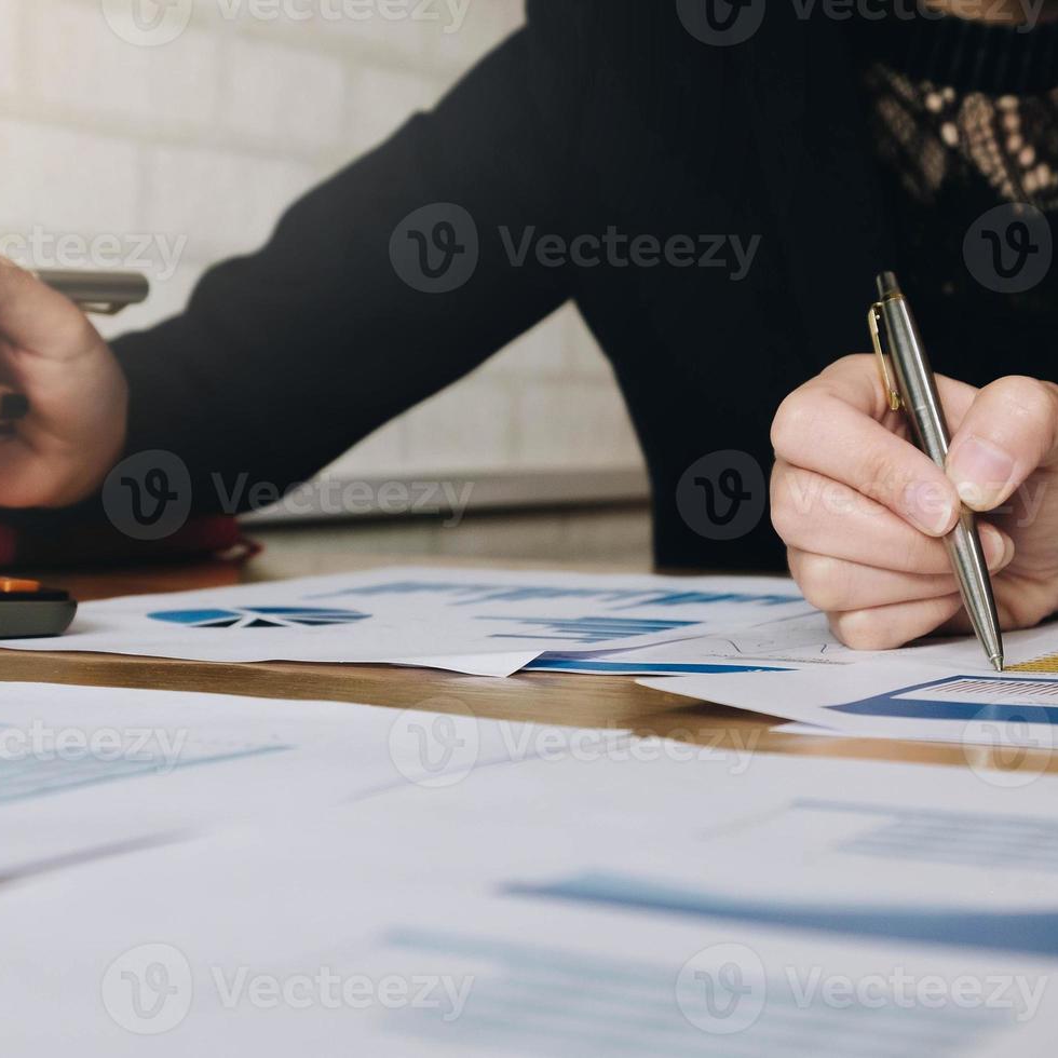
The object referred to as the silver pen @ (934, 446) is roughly 13 centimeters long.
